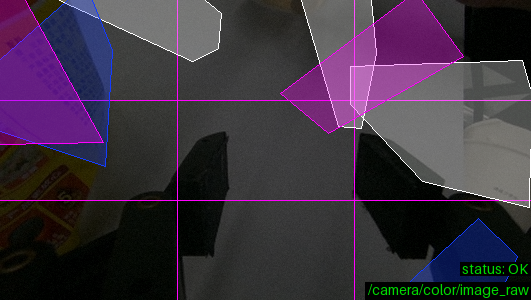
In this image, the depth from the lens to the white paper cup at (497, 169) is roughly 0.225 m.
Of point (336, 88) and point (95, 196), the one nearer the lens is point (95, 196).
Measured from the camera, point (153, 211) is 0.066 m away.
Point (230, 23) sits 0.238 m from the camera.
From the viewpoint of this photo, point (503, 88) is 1.097 m away.
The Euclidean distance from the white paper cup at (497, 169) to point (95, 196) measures 0.298 m.
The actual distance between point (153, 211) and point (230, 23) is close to 0.214 m.
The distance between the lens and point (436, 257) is 0.072 m.
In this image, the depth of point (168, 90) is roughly 0.192 m.
